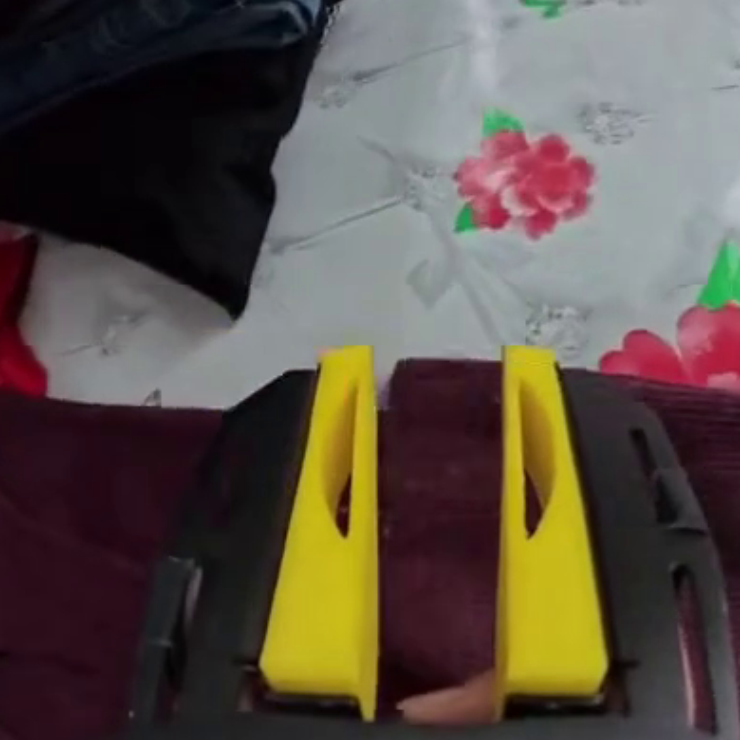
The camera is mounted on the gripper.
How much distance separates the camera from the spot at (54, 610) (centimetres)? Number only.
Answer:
30.8
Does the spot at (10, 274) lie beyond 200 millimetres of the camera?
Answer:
yes
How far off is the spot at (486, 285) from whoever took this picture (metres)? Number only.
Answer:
0.301
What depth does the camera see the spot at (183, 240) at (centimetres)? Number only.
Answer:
31.2
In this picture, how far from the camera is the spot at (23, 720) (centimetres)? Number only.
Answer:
30.3
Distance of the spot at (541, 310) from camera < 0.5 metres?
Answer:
yes
